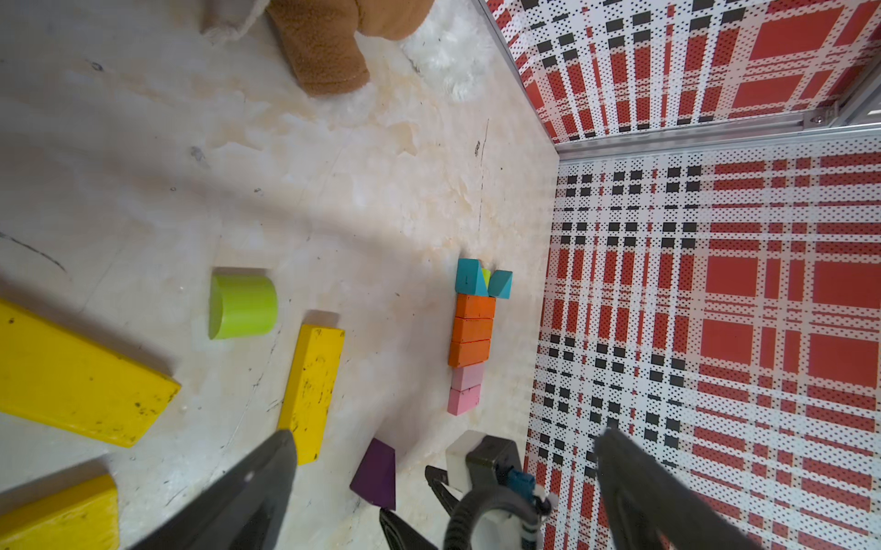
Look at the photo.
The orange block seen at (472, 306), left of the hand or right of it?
I'm going with right.
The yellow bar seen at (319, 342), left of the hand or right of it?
I'm going with left.
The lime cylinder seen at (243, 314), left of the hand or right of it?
I'm going with left.
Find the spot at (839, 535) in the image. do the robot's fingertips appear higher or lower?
The robot's fingertips are higher in the image.
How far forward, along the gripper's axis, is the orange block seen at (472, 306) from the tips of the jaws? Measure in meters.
The orange block seen at (472, 306) is 0.278 meters ahead.
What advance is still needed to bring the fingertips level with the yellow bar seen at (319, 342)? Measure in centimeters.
11.1 centimeters or so.
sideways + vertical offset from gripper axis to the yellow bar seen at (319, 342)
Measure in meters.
To center the yellow bar seen at (319, 342) on the tool axis, the gripper moves 0.088 meters to the left and 0.052 meters down.
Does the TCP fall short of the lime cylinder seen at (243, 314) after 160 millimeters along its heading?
no
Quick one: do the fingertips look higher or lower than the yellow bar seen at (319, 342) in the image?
The fingertips are lower in the image.
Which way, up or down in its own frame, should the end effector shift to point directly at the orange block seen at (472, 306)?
For pointing at the orange block seen at (472, 306), the required vertical shift in the gripper frame is down.
